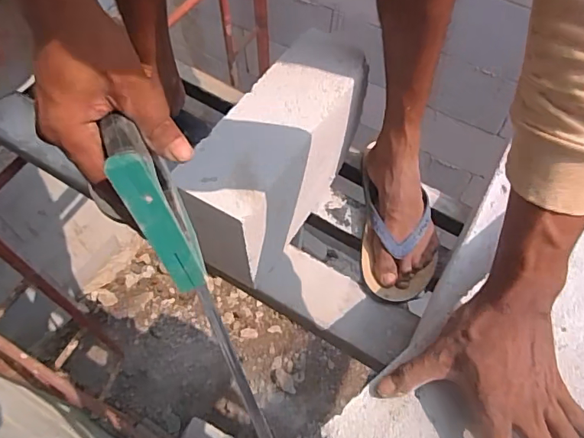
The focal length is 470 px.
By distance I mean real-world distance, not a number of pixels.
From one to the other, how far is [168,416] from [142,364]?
0.937ft

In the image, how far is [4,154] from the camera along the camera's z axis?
900 mm

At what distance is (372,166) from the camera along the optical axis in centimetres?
70.9

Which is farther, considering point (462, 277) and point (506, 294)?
point (462, 277)

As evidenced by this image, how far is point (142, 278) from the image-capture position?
2624 mm

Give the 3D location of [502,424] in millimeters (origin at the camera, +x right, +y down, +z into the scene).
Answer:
(151, 147, 333)

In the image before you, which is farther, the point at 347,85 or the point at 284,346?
the point at 284,346

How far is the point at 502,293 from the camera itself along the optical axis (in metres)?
0.33

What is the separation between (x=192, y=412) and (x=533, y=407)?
6.824 feet

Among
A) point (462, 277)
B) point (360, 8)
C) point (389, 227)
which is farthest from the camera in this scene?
point (360, 8)

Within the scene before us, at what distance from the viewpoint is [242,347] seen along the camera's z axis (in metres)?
2.33

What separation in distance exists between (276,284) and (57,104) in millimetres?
432

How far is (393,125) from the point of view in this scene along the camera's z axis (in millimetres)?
636

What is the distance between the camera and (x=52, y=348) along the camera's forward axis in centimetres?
245.3

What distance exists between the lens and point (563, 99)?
27.3 cm

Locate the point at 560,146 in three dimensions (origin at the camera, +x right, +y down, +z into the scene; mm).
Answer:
(164, -44, 281)

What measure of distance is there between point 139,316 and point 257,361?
0.69 m

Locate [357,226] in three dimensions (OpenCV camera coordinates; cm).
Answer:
(10.0, 1.2, 71.5)

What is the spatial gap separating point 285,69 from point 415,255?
30.5cm

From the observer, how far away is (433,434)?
378 millimetres

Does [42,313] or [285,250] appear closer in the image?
[285,250]

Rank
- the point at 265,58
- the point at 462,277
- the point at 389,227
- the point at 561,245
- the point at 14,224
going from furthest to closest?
the point at 14,224, the point at 265,58, the point at 389,227, the point at 462,277, the point at 561,245

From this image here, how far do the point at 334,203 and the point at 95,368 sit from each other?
2105 mm
